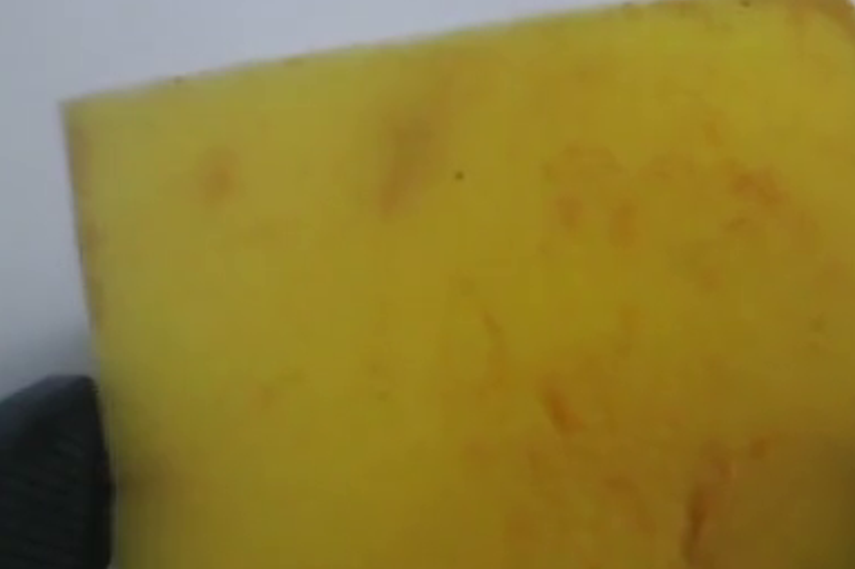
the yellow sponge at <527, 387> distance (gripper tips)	0.5 inches
